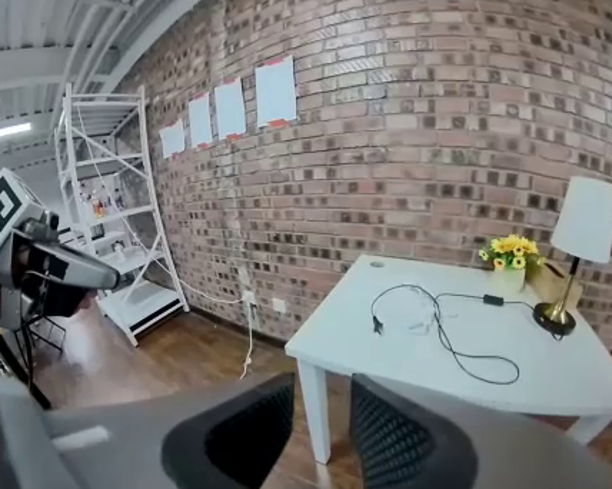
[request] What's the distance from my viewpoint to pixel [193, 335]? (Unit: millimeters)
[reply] 1554 millimeters
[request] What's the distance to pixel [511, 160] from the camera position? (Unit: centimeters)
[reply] 54.2 centimeters
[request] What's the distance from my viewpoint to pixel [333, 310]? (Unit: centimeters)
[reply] 53.7 centimeters
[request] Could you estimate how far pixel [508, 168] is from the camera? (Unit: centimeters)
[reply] 55.4 centimeters
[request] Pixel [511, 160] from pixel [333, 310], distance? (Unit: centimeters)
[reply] 78.9 centimeters
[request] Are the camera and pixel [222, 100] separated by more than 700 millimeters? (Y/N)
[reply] Y
